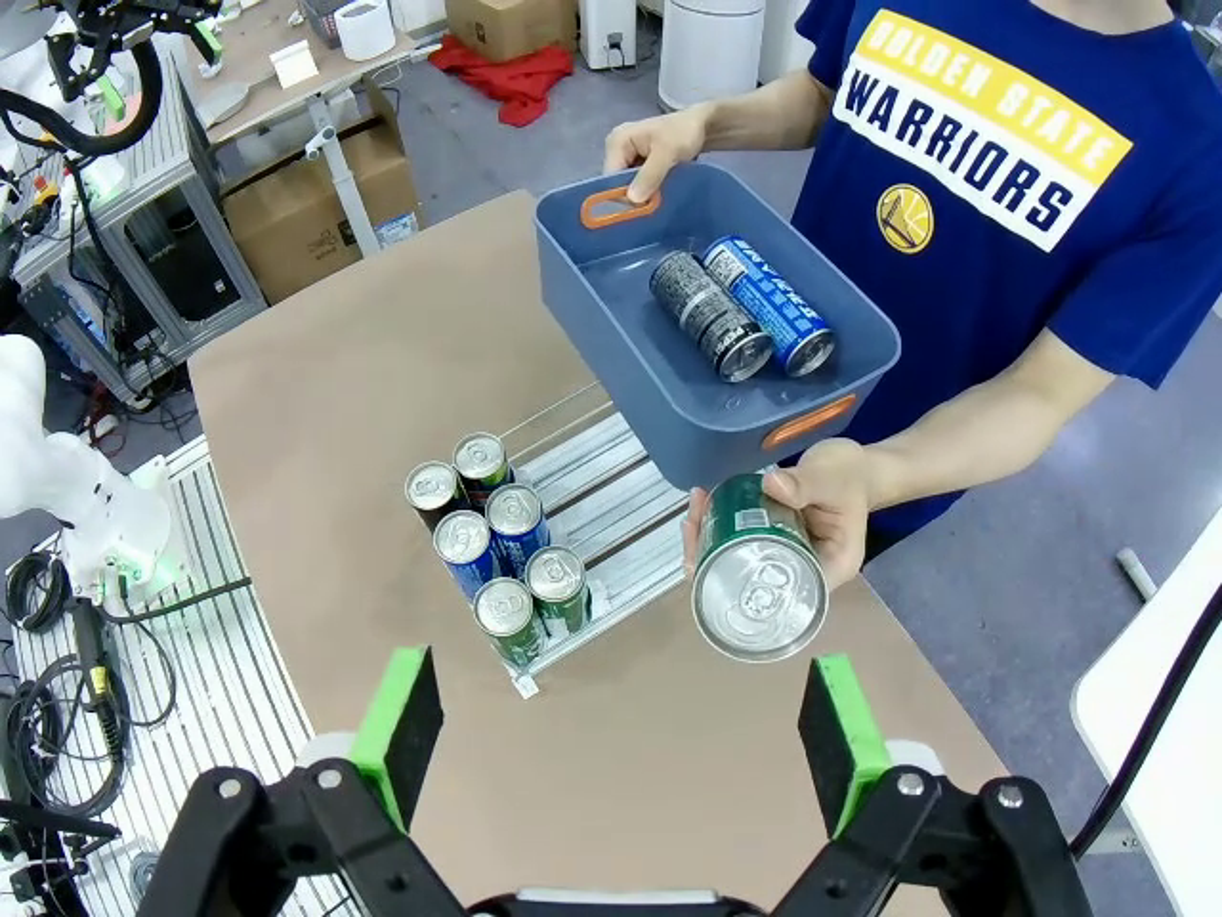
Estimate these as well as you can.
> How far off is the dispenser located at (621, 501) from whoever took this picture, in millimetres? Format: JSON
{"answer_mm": 767}
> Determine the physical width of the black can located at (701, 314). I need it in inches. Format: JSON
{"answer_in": 1.8}
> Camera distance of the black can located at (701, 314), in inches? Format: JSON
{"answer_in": 20.8}
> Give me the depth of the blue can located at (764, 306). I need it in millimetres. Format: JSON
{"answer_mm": 531}
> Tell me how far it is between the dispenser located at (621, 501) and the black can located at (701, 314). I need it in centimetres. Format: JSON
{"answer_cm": 29.2}
